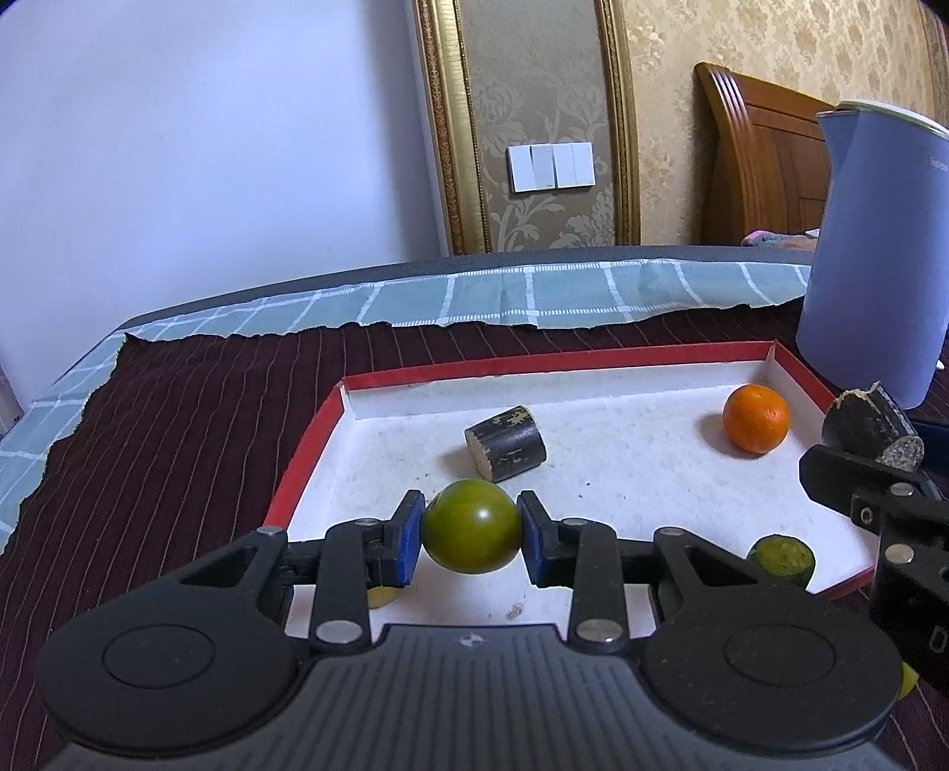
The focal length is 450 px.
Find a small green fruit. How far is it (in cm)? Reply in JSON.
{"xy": [471, 527], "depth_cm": 12.8}
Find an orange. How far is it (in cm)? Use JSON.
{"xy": [755, 419], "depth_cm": 21.4}
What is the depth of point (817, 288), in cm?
27.9
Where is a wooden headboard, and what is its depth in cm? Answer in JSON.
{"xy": [760, 161], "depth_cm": 76.3}
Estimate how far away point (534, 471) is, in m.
0.244
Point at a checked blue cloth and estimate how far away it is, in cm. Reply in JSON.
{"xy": [534, 294], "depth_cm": 45.6}
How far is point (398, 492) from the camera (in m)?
0.242
